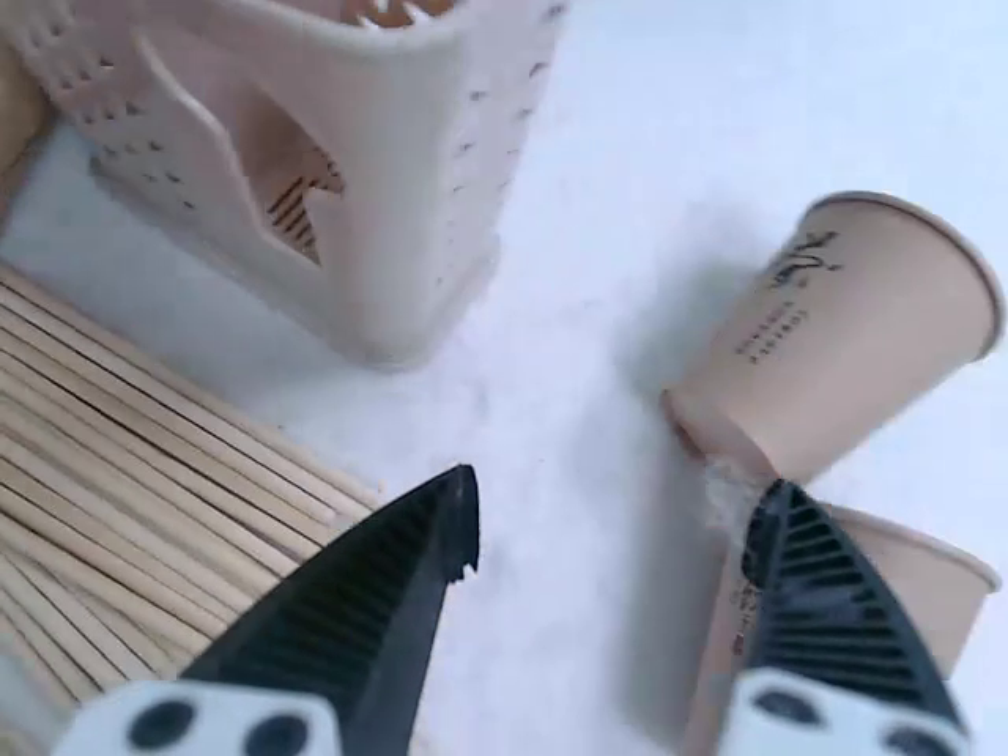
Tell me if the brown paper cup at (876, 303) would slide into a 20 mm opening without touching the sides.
no
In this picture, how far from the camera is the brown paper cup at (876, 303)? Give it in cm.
21.5 cm
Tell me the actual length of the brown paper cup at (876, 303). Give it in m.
0.093 m
